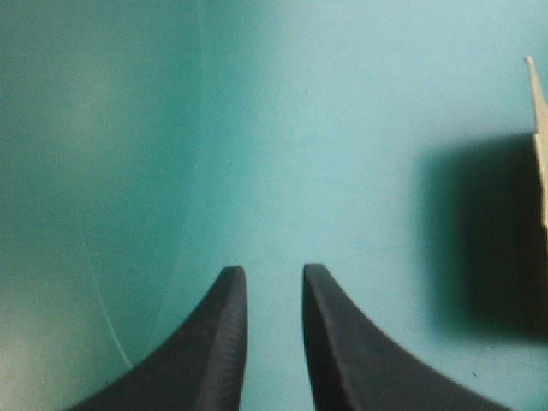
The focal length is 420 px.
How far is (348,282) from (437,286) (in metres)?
0.056

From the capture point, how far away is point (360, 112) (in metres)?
0.292

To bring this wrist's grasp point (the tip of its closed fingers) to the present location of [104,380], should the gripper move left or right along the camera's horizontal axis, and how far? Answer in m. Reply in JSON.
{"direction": "left", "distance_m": 0.084}

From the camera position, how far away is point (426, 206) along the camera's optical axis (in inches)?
10.83

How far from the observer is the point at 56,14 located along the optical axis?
11.02 inches

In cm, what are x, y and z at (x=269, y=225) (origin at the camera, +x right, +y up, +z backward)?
(-0.1, -2.5, -25.3)

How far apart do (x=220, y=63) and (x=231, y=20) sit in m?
0.038

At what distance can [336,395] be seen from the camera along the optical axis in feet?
0.230

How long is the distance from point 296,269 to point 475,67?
21.0 cm

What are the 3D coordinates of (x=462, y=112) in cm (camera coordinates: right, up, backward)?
(13.7, 5.1, -30.5)

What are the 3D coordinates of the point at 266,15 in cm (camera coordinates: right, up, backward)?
(-0.3, 12.1, -30.7)

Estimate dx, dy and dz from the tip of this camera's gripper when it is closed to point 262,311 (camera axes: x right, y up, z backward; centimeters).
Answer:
(-0.6, -3.9, -11.6)

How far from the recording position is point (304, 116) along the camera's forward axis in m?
0.283

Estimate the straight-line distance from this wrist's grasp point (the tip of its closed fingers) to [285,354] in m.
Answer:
0.125

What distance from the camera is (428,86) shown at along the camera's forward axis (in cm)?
30.8

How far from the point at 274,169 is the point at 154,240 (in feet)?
0.274

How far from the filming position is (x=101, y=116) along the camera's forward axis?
0.261 m

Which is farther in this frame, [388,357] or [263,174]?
[263,174]

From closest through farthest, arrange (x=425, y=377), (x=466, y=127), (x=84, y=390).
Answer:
(x=425, y=377) → (x=84, y=390) → (x=466, y=127)

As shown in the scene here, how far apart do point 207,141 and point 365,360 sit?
20.9 cm

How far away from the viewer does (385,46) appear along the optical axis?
0.315 metres

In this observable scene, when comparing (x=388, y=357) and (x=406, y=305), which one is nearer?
(x=388, y=357)

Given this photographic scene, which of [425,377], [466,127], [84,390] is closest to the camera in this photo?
[425,377]

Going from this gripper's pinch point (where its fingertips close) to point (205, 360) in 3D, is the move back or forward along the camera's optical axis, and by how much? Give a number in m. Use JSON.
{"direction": "back", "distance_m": 0.047}

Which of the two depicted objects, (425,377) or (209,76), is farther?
(209,76)

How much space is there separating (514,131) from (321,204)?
0.157 m

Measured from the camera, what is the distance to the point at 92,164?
24.9 centimetres
